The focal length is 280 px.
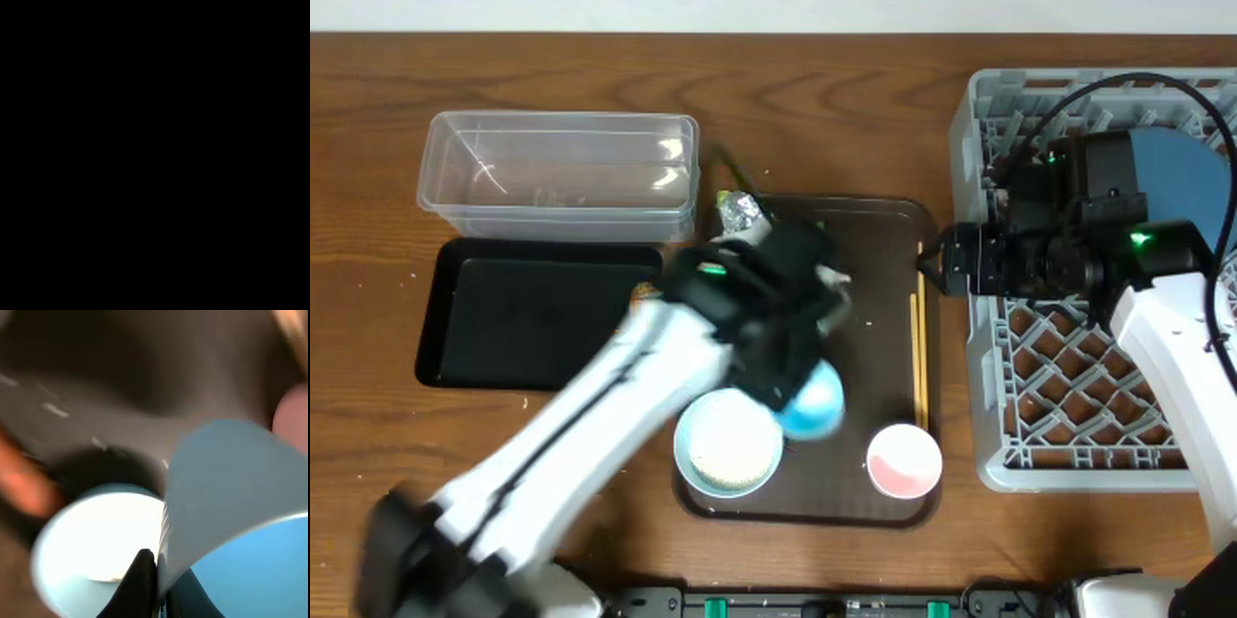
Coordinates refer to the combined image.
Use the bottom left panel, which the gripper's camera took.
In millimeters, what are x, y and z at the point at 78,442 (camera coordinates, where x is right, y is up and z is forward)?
(-58, 17, 215)

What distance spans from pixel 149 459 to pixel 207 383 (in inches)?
2.96

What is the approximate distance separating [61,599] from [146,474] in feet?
0.382

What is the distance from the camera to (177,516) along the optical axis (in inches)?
3.29

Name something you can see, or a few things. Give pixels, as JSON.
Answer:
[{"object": "blue cup", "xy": [286, 525]}]

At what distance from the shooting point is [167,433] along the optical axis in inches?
8.76

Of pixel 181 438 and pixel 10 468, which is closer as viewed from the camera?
pixel 10 468

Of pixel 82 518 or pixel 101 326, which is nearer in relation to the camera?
pixel 101 326

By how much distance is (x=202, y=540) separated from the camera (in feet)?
0.212

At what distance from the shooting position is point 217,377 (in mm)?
214

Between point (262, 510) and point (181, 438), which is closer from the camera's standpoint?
point (262, 510)

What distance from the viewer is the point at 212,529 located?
66mm

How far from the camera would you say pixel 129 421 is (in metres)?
0.216

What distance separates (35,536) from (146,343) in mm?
177

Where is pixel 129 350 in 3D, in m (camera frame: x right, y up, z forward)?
(-0.017, 0.082, 0.200)

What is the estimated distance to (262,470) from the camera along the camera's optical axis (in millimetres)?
84

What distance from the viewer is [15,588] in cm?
24.7

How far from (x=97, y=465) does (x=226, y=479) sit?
5.96 inches
